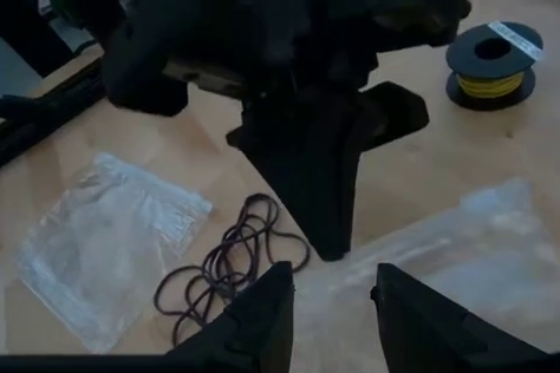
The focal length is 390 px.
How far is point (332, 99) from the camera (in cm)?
16.9
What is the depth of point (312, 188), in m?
0.181
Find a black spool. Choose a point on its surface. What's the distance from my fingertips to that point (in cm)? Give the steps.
Where the fingertips would meet: at (330, 280), depth ≈ 10.9 cm
Black spool: at (484, 58), depth ≈ 30.1 cm
Ahead = object depth - fingertip depth = 30.1 - 10.9 = 19.2 cm
Right of the fingertips ≈ 14.1 cm
Down from the fingertips ≈ -14.2 cm
Total distance = sqrt(ahead^2 + right^2 + down^2) = sqrt(19.2^2 + 14.1^2 + (-14.2)^2) = 27.7 cm
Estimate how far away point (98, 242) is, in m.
0.370
